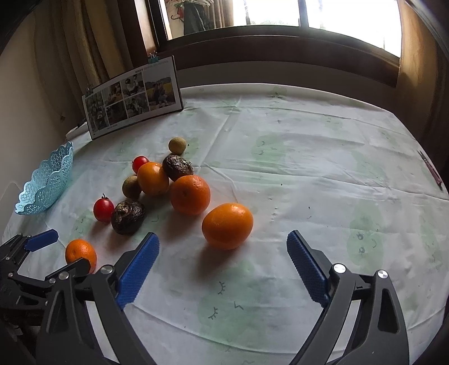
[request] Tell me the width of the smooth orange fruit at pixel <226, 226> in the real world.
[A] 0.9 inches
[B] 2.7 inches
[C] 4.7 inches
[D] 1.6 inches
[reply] D
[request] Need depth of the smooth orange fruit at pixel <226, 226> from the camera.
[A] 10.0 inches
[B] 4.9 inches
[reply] B
